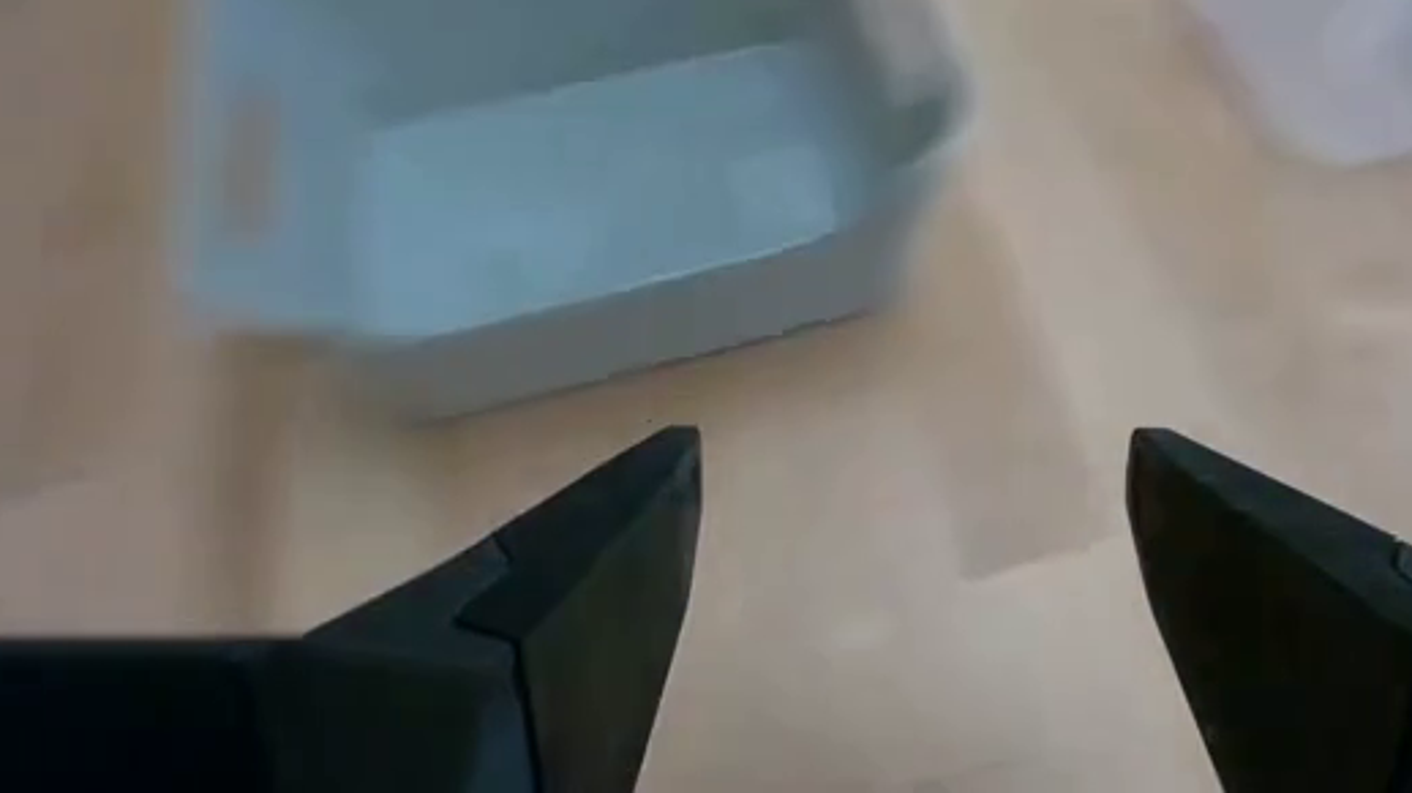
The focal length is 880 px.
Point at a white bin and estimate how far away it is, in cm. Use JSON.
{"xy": [581, 96], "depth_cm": 33.0}
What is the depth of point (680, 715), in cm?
22.7
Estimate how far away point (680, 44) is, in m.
0.33
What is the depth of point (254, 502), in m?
0.25
